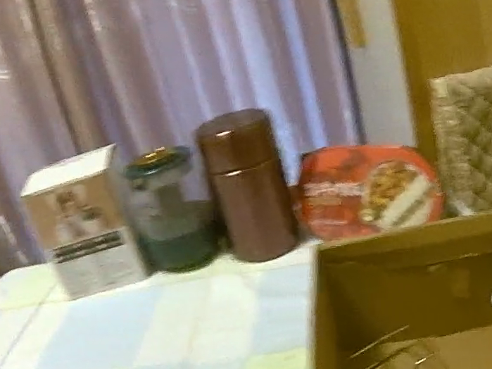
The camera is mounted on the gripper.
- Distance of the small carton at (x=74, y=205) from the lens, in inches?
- approx. 27.6 inches
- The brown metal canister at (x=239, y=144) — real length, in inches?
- approx. 8.2 inches
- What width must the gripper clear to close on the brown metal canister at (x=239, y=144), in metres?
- approx. 0.096 metres
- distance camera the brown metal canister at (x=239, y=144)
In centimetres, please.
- approx. 66.3 centimetres
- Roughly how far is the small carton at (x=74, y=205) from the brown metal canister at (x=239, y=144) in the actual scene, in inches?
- approx. 9.6 inches
